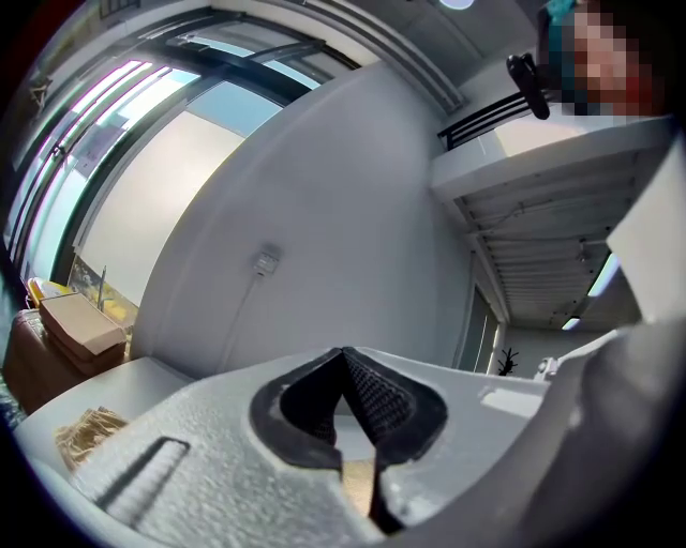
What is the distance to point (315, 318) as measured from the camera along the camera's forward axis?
68.2 centimetres

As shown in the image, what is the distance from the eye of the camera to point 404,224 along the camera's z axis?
3.342 feet

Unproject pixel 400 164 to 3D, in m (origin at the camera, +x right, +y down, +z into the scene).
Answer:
(0.443, -0.809, 1.066)

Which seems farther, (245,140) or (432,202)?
(432,202)

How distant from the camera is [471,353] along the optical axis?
2.128 meters

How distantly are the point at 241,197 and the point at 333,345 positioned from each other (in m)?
0.755

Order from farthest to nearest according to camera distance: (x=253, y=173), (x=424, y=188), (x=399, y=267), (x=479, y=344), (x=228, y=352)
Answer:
(x=479, y=344) → (x=424, y=188) → (x=399, y=267) → (x=253, y=173) → (x=228, y=352)

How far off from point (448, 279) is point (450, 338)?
0.586 meters

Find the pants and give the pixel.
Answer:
[90, 432]

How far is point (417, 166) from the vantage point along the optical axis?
119.6cm

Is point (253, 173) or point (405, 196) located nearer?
point (253, 173)

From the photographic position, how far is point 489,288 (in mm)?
2223

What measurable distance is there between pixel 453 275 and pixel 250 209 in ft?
5.496

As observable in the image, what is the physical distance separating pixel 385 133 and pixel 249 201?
3.820 feet

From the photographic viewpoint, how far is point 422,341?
3.489ft

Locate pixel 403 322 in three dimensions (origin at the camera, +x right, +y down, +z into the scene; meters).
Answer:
(0.388, 0.335, 0.958)

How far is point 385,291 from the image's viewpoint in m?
0.891

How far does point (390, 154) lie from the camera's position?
3.350 feet
